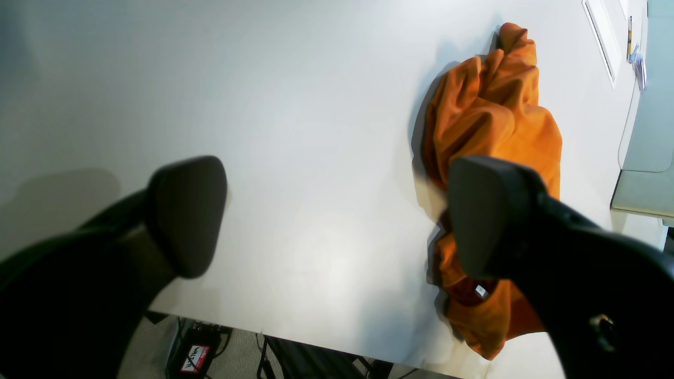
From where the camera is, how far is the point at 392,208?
297 mm

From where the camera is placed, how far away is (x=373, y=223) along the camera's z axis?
28.6cm

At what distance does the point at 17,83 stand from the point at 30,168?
0.046 metres

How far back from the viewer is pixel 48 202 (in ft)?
0.531

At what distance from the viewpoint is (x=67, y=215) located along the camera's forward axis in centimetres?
16.7

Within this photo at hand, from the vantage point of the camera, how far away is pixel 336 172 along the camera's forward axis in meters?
0.258

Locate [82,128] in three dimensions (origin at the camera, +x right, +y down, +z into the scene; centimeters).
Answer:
(-15.4, -3.8, 16.6)

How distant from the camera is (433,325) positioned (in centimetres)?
35.4

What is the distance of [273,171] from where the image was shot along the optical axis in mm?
228

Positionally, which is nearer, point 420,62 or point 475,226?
point 475,226

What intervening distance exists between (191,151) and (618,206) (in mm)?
880

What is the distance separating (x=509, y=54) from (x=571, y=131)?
0.937ft

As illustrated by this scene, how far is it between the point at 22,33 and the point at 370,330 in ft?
1.121

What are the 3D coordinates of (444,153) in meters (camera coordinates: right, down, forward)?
(0.102, -0.039, 0.287)

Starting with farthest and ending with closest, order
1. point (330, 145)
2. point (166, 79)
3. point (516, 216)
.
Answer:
point (330, 145), point (166, 79), point (516, 216)

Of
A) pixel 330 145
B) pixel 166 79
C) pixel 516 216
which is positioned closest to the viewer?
pixel 516 216

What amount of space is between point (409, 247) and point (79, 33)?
31.3 centimetres

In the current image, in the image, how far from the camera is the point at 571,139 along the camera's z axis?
51.3 cm

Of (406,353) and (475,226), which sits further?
(406,353)

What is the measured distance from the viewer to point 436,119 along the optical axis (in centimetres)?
30.4

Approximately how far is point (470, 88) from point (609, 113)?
1.724 ft

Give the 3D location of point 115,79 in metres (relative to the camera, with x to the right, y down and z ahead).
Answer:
(-0.138, -0.069, 0.172)
